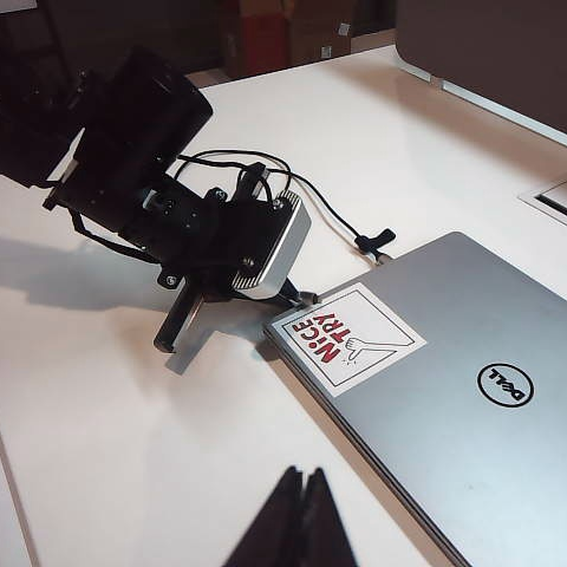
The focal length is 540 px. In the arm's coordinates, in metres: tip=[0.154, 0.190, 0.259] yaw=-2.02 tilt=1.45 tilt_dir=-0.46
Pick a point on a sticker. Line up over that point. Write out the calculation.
Sticker: pixel (346, 337)
Where the gripper would land: below the image
Gap right in the image ≈ 0.009 m
Gap up in the image ≈ 0.255 m
Image right, in the arm's axes = (cos(yaw), sin(yaw)) = (cos(-2.02), sin(-2.02)) = (-0.434, -0.901)
Image up, in the arm's axes = (-sin(yaw), cos(yaw)) = (0.901, -0.434)
Move = gap right · image right + gap up · image up = 0.009 · (-0.434, -0.901) + 0.255 · (0.901, -0.434) = (0.226, -0.119) m
Goal = tip + move = (0.154, 0.190) + (0.226, -0.119) = (0.380, 0.071) m
Distance to move = √(0.226² + (-0.119)²) = 0.255 m
Already lined up (within 0.02 m)? 0.255 ≥ 0.02, so no
